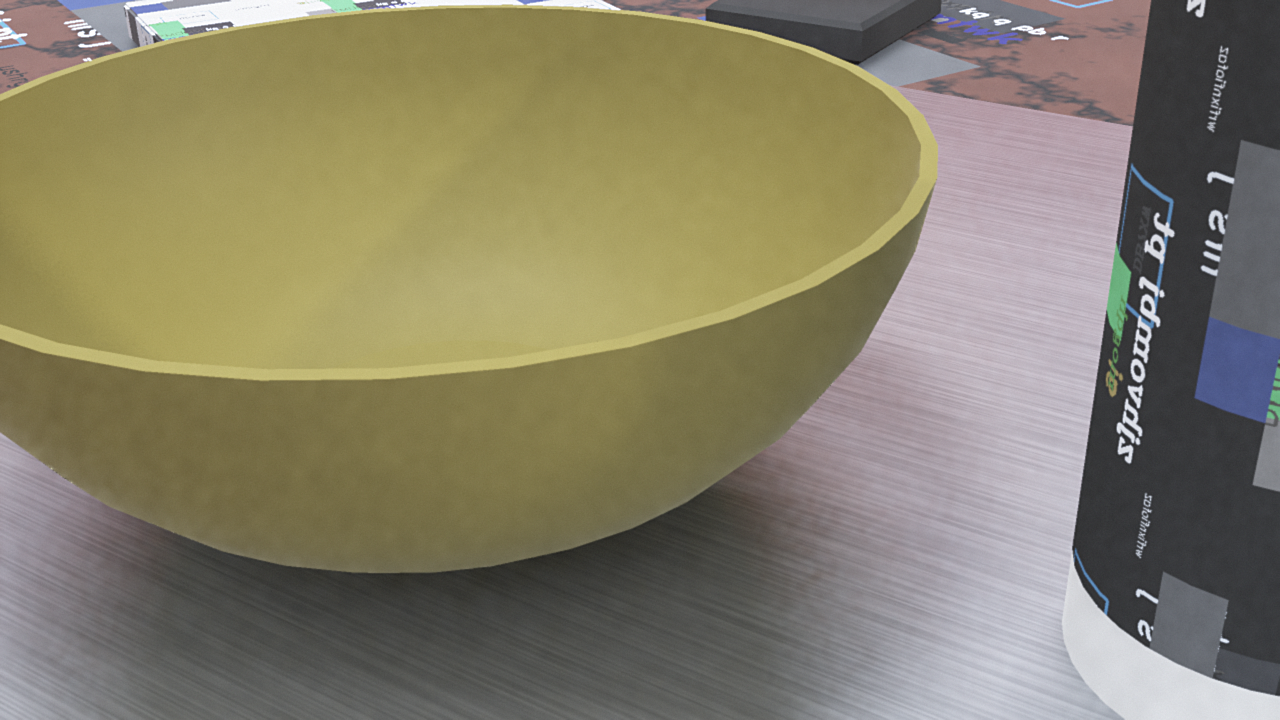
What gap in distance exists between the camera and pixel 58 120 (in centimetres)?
31.2

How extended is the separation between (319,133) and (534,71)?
53 mm

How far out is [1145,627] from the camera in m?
0.22

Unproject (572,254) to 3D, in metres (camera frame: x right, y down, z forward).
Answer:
(-0.016, -0.025, 0.351)

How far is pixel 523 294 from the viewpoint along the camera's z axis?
1.143ft

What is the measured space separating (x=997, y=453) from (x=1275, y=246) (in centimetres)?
11.8

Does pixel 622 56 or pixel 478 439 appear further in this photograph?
pixel 622 56

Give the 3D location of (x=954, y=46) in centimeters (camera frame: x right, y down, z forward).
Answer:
(11.7, -11.6, 55.7)

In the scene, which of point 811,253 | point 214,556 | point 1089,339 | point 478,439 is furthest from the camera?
point 1089,339

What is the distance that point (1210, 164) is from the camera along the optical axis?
190 millimetres

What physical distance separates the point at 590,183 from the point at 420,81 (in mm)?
48

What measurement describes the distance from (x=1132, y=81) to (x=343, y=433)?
0.39 metres

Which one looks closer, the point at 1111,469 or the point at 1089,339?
the point at 1111,469

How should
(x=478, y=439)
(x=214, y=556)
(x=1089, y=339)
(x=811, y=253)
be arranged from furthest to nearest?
(x=1089, y=339) → (x=811, y=253) → (x=214, y=556) → (x=478, y=439)

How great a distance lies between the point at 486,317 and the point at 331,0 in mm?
273

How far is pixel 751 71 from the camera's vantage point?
0.33m

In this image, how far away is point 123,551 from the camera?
27.4 cm

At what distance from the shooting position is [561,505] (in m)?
0.22

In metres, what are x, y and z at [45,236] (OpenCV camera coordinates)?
(-0.120, -0.025, 0.304)

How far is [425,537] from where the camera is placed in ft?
0.72

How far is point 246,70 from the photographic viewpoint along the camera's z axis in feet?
1.13

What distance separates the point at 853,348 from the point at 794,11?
0.33m
